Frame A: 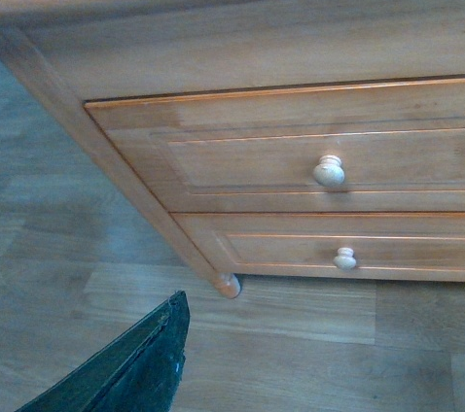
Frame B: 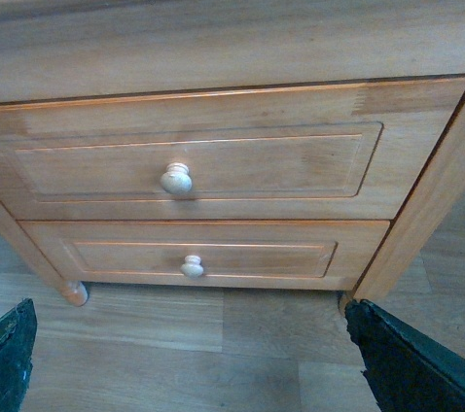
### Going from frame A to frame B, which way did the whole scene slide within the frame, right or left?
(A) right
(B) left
B

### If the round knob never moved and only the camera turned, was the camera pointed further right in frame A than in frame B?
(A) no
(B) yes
A

